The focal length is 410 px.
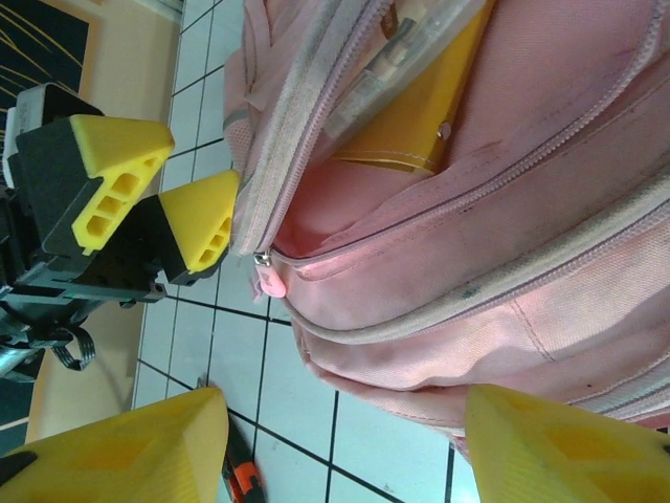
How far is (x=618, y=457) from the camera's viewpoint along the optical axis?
2.43 inches

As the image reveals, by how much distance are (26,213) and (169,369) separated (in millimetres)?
391

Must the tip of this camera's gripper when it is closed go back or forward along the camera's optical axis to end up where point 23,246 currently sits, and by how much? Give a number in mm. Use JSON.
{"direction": "forward", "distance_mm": 88}

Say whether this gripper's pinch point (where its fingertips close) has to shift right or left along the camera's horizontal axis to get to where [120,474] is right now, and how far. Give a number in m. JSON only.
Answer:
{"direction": "left", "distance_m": 0.032}

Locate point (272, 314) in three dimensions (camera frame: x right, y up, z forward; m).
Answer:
(-0.058, -0.055, 0.390)

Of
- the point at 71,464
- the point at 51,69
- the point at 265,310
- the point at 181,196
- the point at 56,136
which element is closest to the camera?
the point at 71,464

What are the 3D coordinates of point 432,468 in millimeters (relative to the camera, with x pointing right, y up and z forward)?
(61, -132, 256)

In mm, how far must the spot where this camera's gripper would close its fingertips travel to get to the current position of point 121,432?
45

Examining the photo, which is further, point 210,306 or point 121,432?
point 210,306

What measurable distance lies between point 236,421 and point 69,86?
0.539m

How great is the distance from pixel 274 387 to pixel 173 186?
0.355 metres

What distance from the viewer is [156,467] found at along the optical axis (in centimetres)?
6.1

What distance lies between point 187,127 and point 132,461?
581mm

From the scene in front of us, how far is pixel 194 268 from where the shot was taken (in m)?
0.250

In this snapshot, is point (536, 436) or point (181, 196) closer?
point (536, 436)

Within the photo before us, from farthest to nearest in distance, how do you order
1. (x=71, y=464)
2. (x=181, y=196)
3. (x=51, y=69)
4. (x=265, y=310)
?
(x=51, y=69)
(x=265, y=310)
(x=181, y=196)
(x=71, y=464)

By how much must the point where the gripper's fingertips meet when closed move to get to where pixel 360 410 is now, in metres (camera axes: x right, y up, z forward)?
(0.017, -0.078, 0.209)

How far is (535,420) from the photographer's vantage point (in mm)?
71

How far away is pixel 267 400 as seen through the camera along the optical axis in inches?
14.97

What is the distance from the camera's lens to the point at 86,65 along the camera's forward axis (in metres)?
0.614

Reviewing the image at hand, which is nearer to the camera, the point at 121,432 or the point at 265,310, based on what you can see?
the point at 121,432

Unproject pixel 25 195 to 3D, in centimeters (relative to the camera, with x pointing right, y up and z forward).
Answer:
(-13.9, 2.7, 18.4)

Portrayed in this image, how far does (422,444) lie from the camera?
26.3 centimetres

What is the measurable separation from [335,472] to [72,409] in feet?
1.639

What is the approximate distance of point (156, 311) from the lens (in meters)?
0.581

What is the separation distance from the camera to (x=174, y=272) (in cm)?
24.9

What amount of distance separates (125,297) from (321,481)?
0.209m
